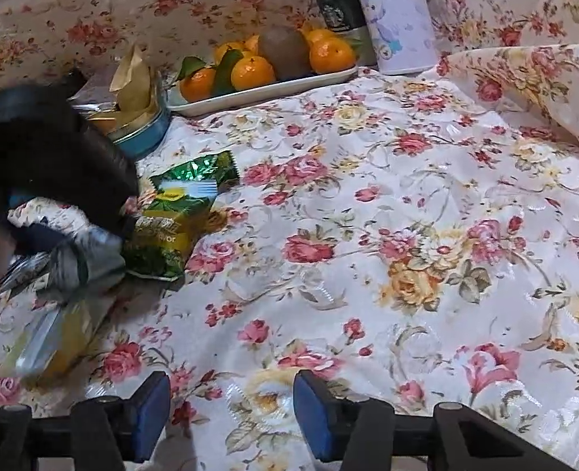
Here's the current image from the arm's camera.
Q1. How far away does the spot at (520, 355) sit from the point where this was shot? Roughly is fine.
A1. I'd estimate 0.15 m.

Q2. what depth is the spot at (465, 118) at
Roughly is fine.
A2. About 0.30 m from the camera.

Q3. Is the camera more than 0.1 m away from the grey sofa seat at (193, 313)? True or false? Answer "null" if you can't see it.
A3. null

